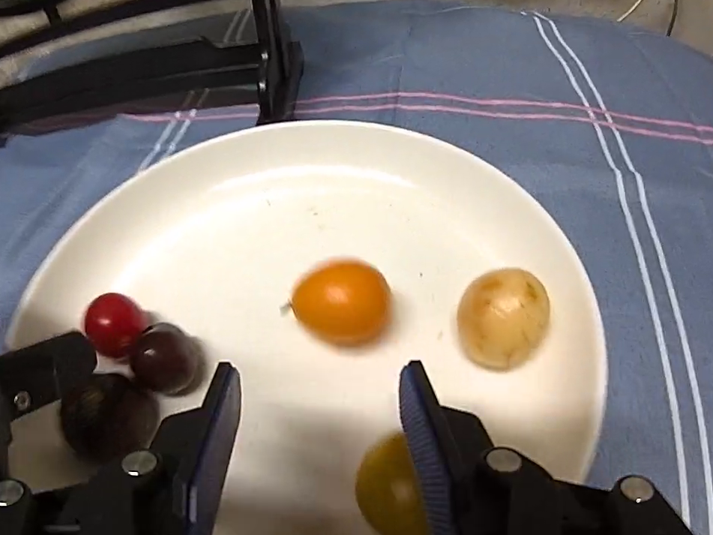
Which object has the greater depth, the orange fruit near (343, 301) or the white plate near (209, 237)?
white plate

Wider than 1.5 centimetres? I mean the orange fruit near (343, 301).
Yes.

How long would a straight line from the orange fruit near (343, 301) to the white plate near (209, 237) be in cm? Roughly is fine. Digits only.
10

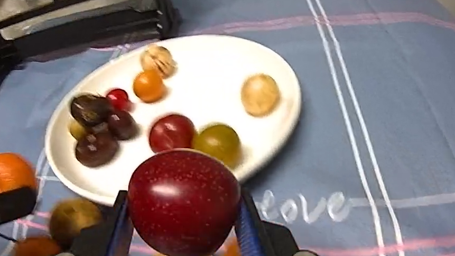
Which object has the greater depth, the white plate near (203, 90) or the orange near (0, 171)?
white plate

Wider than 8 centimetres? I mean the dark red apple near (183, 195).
No.

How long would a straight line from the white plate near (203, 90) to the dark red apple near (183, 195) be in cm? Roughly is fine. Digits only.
27

